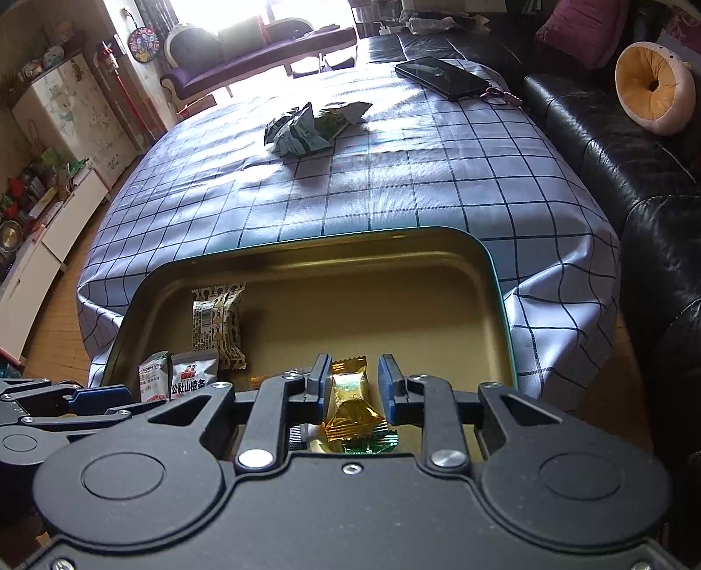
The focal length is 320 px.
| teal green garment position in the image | not in view |
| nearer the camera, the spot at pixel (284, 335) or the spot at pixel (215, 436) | the spot at pixel (215, 436) |
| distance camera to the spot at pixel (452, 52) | 117.0 cm |
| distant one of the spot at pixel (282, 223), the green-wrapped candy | the spot at pixel (282, 223) |
